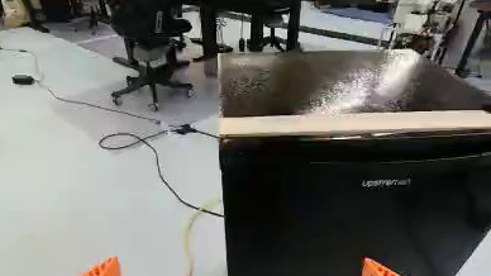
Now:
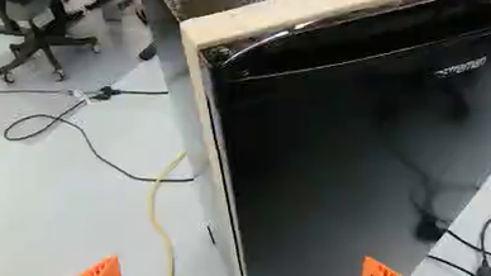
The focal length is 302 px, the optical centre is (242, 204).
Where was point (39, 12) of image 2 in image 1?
[157, 57]
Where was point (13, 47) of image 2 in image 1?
[128, 78]
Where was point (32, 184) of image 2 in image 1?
[105, 185]
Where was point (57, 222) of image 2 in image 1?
[113, 220]
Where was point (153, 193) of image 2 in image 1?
[193, 218]
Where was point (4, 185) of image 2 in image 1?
[85, 180]
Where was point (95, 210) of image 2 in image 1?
[144, 219]
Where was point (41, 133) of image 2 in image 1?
[126, 148]
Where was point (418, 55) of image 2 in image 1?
[360, 168]
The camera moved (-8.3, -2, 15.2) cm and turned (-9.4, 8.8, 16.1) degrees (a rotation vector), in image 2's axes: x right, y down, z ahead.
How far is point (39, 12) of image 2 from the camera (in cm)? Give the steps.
Same point in image 1: (157, 57)
Lens distortion: small
Without the rotation = (157, 57) rotated by (9.4, -8.8, -16.1) degrees = (40, 20)
Disparity in y = 20 − 12 = 8 px, too small to triangulate
Depth ≈ 176.7 cm
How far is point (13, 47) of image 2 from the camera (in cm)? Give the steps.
Same point in image 1: (128, 78)
Lens distortion: too large to triangulate
Depth ≈ 204.8 cm
